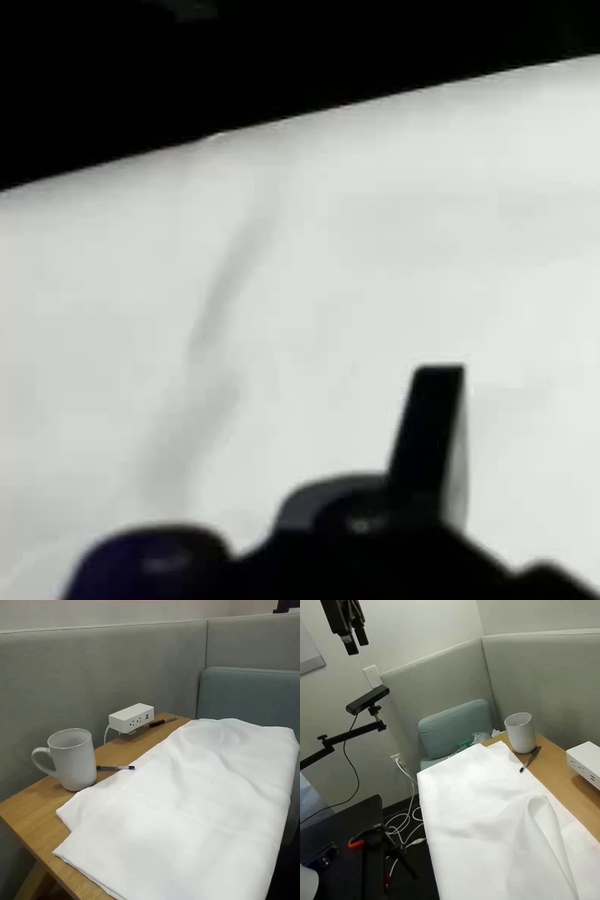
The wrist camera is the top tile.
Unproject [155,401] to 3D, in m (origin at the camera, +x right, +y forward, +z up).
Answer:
(-0.078, 0.672, -0.058)

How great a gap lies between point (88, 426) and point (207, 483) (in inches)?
2.91

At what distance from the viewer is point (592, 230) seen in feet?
2.067

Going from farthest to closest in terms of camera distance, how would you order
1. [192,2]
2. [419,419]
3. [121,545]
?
[192,2] > [419,419] > [121,545]

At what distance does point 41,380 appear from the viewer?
0.678 metres

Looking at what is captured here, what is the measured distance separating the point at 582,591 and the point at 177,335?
1.896 feet

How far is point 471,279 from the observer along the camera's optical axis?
0.642 metres

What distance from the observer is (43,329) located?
67.1 cm

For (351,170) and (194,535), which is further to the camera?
(351,170)

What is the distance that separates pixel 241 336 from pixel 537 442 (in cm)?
18.4

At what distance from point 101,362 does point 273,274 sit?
0.108 metres

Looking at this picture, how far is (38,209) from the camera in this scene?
653mm

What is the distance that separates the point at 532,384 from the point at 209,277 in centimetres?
19.5

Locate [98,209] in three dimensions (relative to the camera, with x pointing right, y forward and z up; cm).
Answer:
(-10.6, 65.0, 5.0)

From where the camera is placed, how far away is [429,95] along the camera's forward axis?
0.626m

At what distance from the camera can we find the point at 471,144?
2.050 ft

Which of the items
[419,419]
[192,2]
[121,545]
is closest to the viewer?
[121,545]

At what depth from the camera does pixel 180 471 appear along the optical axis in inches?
26.54

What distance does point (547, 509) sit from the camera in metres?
0.670

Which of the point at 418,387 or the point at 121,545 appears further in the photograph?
the point at 418,387

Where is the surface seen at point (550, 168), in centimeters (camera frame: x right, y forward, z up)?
(14.1, 62.4, 7.5)

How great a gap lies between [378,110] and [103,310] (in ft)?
0.623

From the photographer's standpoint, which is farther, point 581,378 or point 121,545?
point 581,378
